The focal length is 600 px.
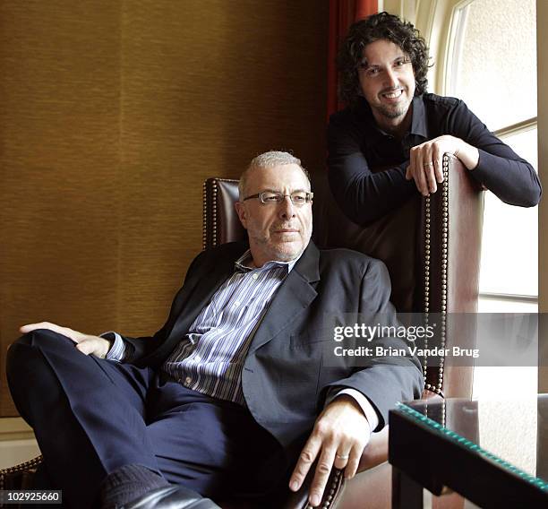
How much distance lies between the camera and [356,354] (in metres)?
1.49

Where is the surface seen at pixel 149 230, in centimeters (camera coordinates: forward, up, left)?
(286, 11, 59)

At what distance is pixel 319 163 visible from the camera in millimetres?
3104

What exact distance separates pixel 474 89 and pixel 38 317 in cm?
211

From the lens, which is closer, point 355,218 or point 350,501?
point 350,501

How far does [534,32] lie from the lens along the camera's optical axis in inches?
80.4

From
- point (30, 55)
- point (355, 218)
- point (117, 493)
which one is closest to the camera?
point (117, 493)

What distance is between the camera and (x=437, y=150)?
60.8 inches

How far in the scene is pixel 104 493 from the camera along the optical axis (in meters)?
1.10

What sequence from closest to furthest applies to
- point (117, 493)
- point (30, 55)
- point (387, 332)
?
point (117, 493)
point (387, 332)
point (30, 55)

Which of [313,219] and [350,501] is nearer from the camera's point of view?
[350,501]

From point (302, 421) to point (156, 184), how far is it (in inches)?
69.3

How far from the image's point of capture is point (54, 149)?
273 cm

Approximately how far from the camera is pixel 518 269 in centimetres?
211

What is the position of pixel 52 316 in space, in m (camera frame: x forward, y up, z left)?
(2.76, -0.28, 1.01)

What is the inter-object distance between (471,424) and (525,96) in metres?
1.58

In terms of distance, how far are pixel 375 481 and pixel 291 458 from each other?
192 millimetres

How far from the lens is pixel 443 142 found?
5.12ft

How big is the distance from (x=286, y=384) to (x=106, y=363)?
1.65ft

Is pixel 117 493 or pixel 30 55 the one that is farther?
pixel 30 55

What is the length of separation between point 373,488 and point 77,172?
2037 millimetres

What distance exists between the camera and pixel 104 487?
1.11 meters

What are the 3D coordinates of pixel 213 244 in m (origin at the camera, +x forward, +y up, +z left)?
(2.19, 0.04, 0.22)
